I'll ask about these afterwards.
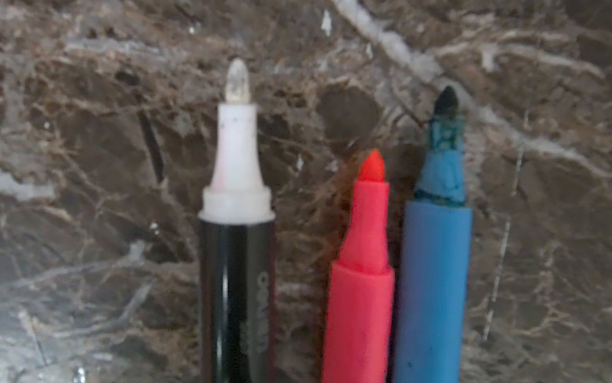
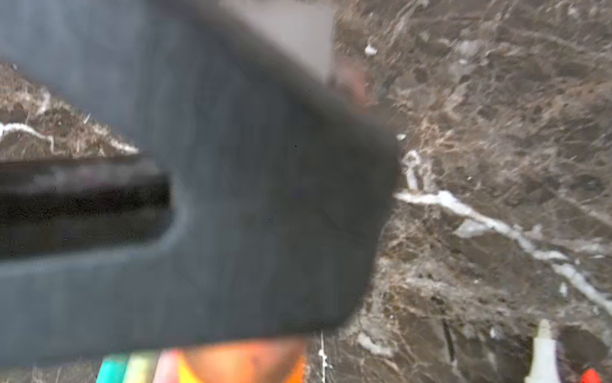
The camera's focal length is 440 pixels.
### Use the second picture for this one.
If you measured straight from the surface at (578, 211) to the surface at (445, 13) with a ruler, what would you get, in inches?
About 4.8 inches.

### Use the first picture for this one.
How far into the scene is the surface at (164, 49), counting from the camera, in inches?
Its depth is about 3.9 inches.

